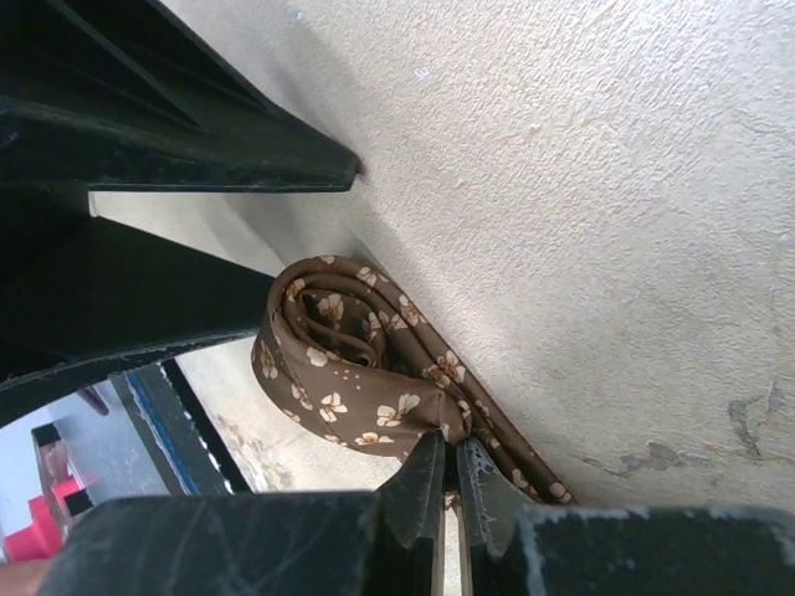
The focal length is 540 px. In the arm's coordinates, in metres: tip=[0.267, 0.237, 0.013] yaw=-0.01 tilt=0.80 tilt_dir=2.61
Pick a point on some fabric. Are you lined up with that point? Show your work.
Fabric: pixel (362, 373)
Where the gripper would land if lowered straight down: (473, 424)
Offset right in the image ≈ -0.017 m
Offset up in the image ≈ 0.020 m
Image right, in the arm's axes = (cos(yaw), sin(yaw)) = (cos(-0.01), sin(-0.01)) = (1.000, -0.010)
Image up, in the arm's axes = (-sin(yaw), cos(yaw)) = (0.010, 1.000)
Move = offset right × image right + offset up × image up = -0.017 × (1.000, -0.010) + 0.020 × (0.010, 1.000) = (-0.017, 0.020) m
Target = tip + move = (0.267, 0.237) + (-0.017, 0.020) = (0.250, 0.257) m
Distance to move = √((-0.017)² + 0.020²) = 0.026 m
Lined up (within 0.02 m)? 0.026 ≥ 0.02, so no
